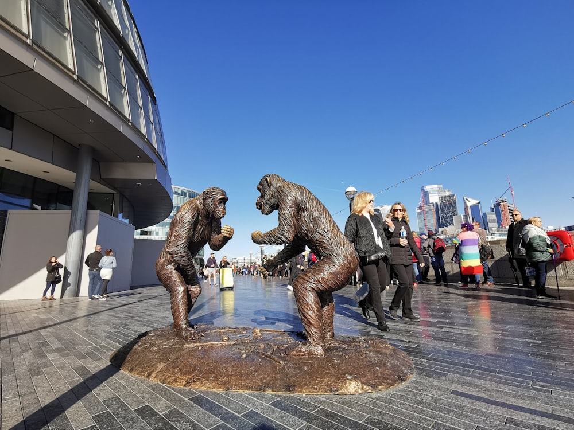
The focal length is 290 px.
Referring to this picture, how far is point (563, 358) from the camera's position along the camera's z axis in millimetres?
2715

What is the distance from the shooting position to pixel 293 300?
790 cm

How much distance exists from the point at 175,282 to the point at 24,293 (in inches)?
464

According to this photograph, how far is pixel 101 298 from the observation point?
9938 mm

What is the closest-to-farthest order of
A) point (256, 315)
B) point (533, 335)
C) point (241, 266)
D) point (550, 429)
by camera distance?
point (550, 429)
point (533, 335)
point (256, 315)
point (241, 266)

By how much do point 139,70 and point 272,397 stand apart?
17.5 metres

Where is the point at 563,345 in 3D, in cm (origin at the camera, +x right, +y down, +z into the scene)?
(297, 140, 309)

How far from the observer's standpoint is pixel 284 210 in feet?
9.18

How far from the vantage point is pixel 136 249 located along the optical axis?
19.8 m

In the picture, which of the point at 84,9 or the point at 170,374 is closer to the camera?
the point at 170,374

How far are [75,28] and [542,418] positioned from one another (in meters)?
13.9

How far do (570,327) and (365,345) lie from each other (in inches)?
128

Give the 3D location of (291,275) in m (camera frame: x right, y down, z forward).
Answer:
(0.17, 2.40, 11.42)

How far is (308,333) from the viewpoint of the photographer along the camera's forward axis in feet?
8.43

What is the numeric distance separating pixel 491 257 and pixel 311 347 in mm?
10277

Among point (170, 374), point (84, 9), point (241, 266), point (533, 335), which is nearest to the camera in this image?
point (170, 374)

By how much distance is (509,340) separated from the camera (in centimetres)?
336

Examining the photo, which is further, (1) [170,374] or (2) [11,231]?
(2) [11,231]

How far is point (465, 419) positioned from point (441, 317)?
3.64 metres

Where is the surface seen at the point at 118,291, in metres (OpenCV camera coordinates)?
(-7.84, 3.57, 13.41)

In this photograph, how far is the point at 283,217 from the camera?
279 cm

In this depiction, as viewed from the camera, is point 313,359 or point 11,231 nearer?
point 313,359

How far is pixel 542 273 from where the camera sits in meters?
6.25
